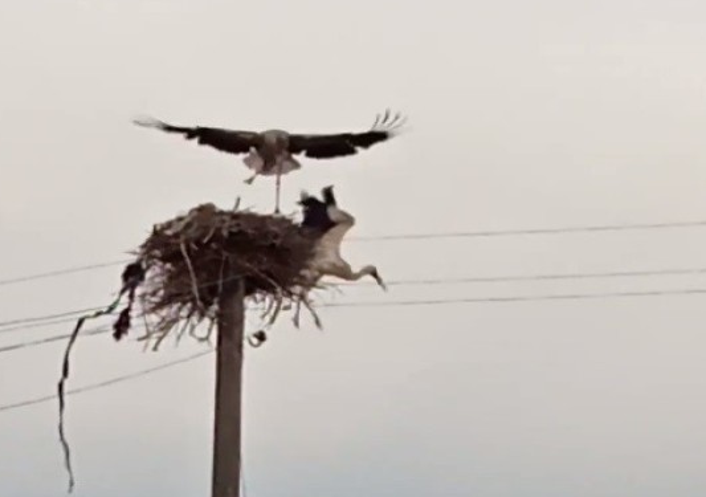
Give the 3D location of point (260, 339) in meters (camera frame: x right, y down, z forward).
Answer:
(-0.43, 0.43, 9.38)

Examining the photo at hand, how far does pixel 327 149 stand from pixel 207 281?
56.3 inches

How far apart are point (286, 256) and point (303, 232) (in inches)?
7.8

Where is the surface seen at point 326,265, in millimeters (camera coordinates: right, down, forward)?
(-128, 83, 9734)

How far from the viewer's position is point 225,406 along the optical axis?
9222 millimetres

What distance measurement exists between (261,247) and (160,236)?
0.49m

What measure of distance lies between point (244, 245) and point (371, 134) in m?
1.52

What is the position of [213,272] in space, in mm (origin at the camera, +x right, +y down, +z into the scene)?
(-656, 112, 9470)

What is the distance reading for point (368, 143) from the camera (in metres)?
10.8

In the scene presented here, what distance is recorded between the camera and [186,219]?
960 centimetres

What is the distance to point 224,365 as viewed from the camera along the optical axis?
9.24 metres

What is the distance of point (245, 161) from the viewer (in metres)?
10.3

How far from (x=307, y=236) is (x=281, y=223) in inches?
5.7

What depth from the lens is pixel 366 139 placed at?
35.4 feet

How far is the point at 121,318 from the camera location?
9.47 m

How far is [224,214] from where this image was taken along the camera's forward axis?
379 inches

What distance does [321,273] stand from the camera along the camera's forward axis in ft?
32.0

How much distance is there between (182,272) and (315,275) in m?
0.67
